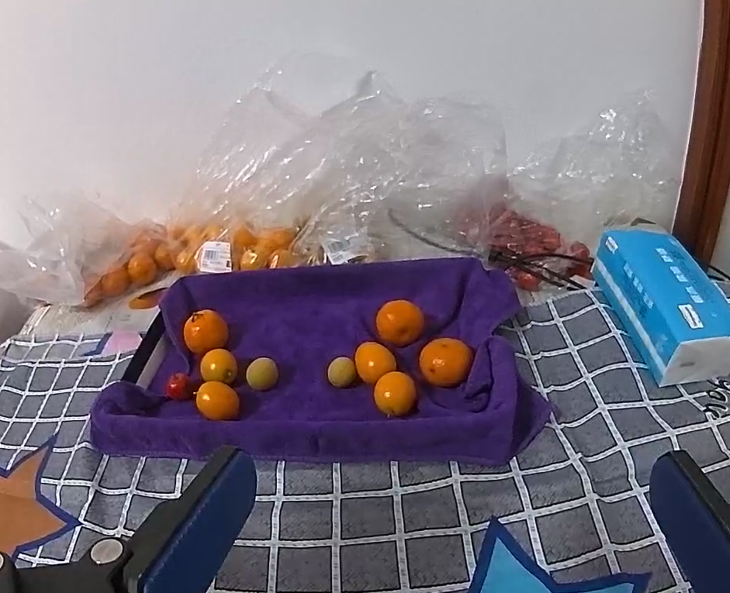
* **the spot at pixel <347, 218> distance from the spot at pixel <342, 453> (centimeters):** 25.2
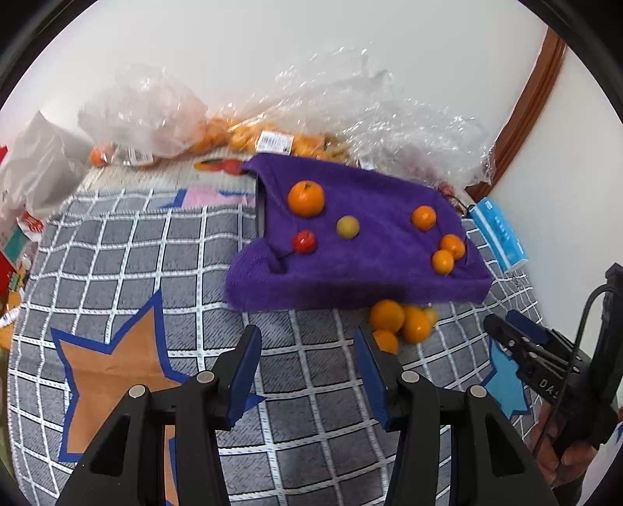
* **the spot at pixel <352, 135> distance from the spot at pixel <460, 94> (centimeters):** 34.1
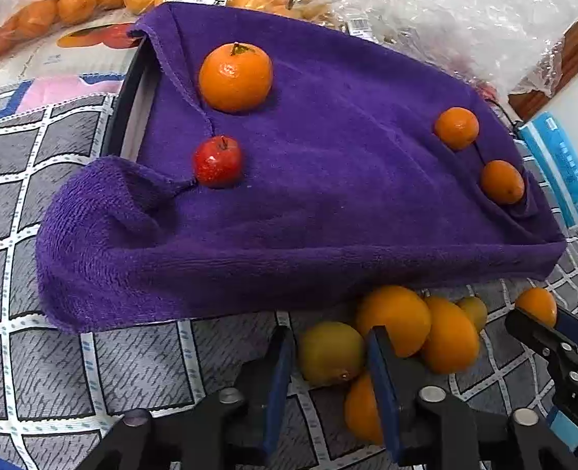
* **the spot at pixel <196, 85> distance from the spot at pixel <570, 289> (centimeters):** 36.6
